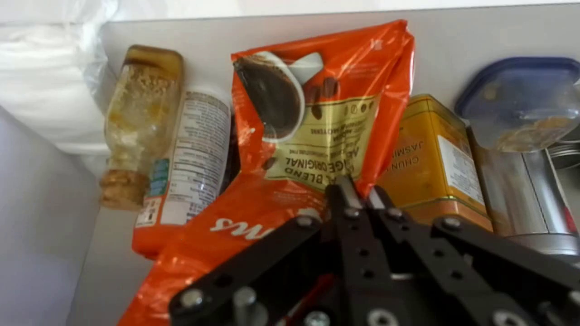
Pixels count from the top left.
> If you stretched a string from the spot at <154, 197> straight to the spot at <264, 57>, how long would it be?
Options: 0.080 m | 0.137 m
0.137 m
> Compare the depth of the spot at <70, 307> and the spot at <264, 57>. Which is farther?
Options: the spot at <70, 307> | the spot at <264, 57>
the spot at <70, 307>
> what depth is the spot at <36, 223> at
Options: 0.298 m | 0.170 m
0.298 m
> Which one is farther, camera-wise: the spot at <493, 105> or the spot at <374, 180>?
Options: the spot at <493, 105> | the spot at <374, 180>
the spot at <493, 105>
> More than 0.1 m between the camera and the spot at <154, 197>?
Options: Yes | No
Yes
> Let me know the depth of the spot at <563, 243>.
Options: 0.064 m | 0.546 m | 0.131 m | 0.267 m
0.267 m
